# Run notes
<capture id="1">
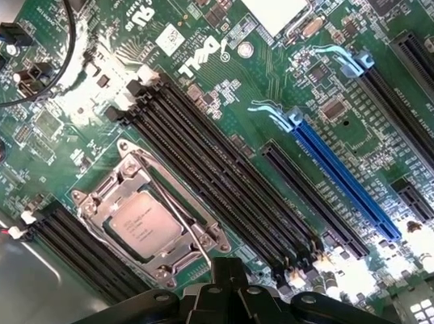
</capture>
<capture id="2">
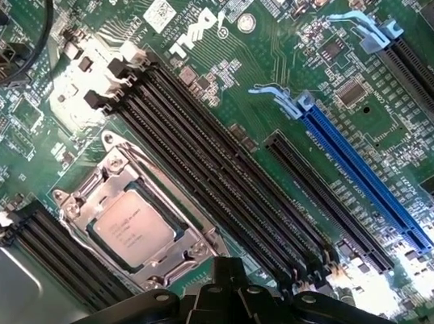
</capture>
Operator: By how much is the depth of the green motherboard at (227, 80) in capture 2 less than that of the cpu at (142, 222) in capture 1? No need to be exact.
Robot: 0.06m
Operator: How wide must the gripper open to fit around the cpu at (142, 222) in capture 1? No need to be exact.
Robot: 0.04m
